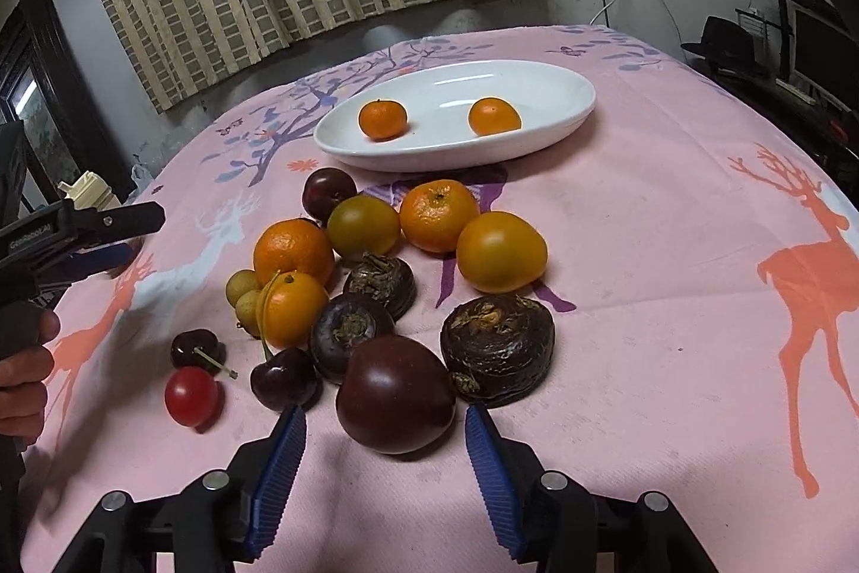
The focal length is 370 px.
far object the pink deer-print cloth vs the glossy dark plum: the pink deer-print cloth
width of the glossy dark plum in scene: 1.5 inches
